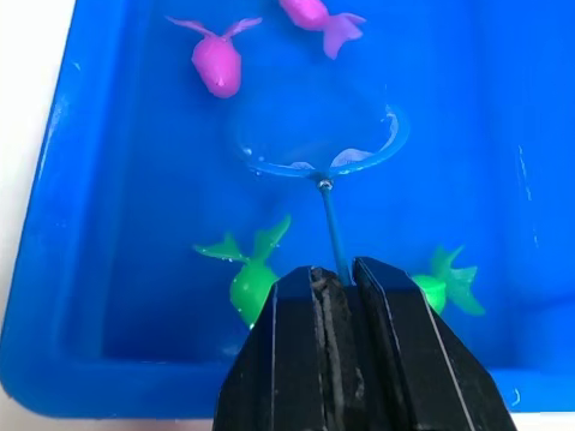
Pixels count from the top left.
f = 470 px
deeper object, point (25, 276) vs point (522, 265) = point (522, 265)
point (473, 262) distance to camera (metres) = 0.186
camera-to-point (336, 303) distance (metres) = 0.073
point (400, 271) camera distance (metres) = 0.080
